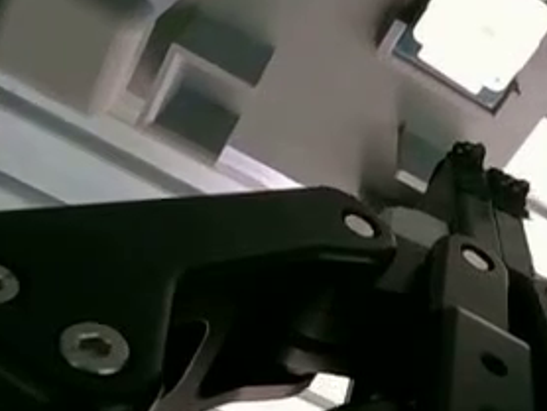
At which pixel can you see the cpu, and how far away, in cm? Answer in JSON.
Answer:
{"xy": [485, 22], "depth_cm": 28.6}

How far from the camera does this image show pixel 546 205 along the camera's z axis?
34.2cm

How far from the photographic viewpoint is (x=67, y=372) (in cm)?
7.3

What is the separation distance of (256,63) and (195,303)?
0.221 m

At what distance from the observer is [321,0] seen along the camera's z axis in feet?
1.016

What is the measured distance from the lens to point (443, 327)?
9.4cm

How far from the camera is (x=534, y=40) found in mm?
286

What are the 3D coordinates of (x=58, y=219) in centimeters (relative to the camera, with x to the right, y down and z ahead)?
(-2.4, 0.2, 9.2)

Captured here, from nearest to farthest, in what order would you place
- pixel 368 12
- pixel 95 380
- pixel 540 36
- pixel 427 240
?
1. pixel 95 380
2. pixel 427 240
3. pixel 540 36
4. pixel 368 12

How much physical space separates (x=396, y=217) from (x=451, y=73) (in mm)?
177

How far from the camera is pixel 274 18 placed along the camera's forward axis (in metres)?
0.317

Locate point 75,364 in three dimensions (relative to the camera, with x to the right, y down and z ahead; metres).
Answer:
(-0.018, 0.015, 0.074)

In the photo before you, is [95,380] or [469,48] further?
[469,48]

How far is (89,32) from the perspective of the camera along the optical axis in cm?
18.2

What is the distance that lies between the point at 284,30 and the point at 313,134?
0.149ft

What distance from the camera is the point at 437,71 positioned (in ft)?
0.996

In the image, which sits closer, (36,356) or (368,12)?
(36,356)
